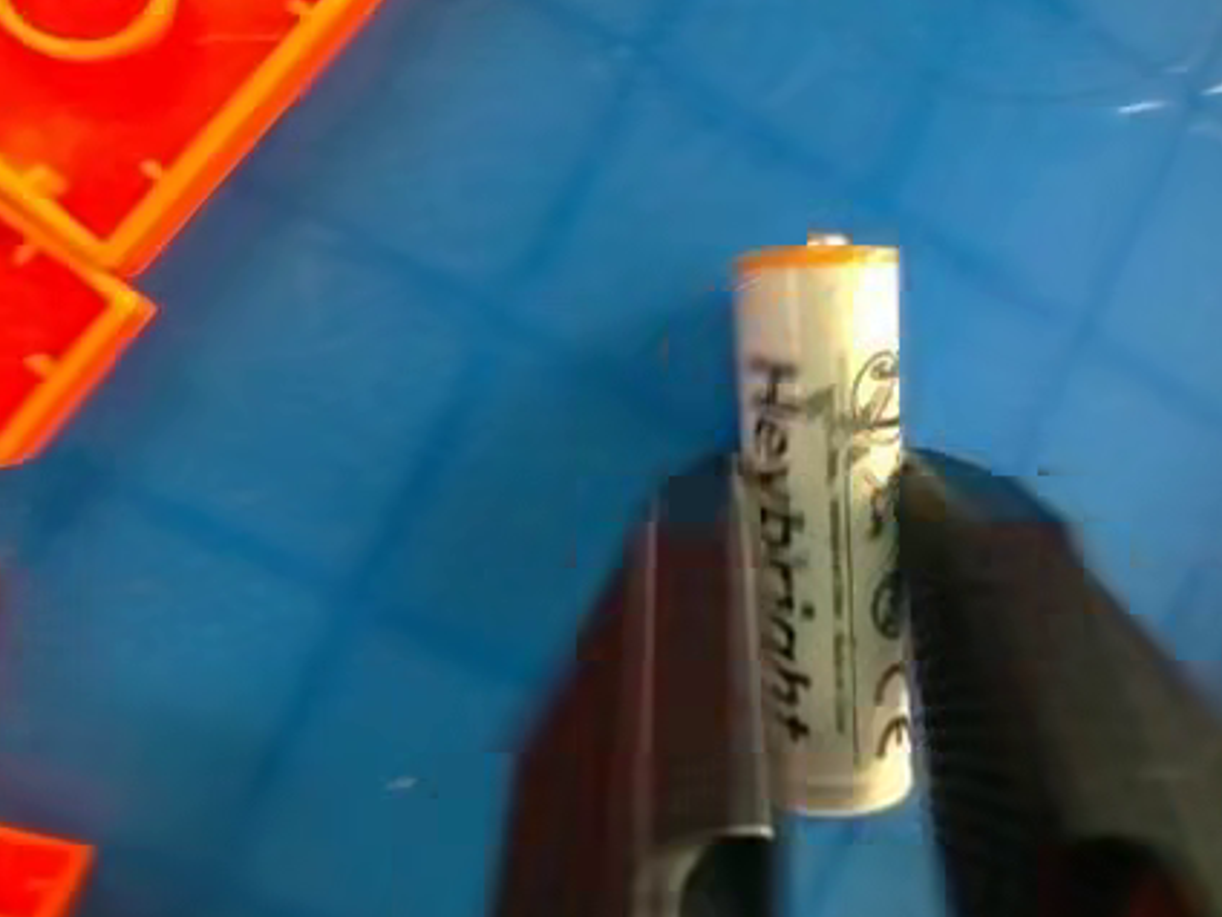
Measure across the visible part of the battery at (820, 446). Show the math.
Real size ≈ 5.0 cm
Edges: (814, 241), (832, 814)
Apparent size = √((832 - 814)² + (814 - 241)²) = 573 px
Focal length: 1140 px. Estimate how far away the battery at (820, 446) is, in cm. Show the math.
Depth = focal length × real size / apparent size = 1140 × 5.0 / 573 = 9.9 cm
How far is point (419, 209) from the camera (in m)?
0.105
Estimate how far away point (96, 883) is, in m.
0.099
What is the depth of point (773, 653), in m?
0.096
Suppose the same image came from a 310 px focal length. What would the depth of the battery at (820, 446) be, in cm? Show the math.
Depth = focal length × real size / apparent size = 310 × 5.0 / 573 = 2.7 cm
